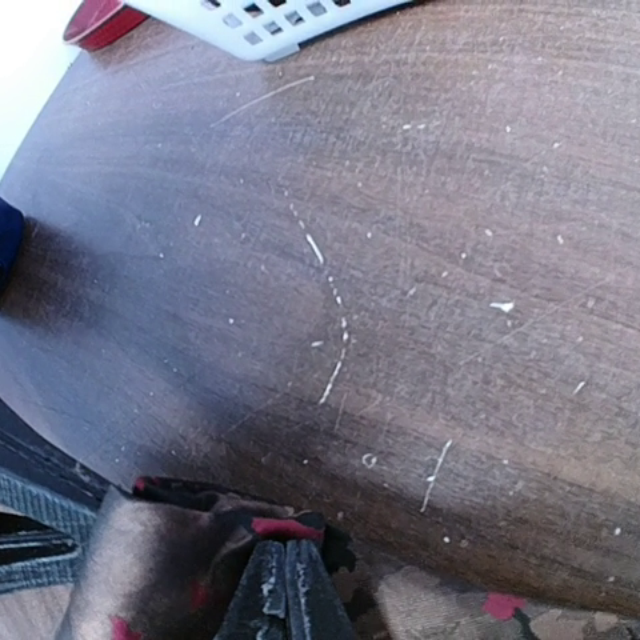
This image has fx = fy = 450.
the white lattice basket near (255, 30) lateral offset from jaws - left by 0.011 meters
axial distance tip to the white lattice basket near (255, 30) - 0.133 meters
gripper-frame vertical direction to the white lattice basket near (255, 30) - up
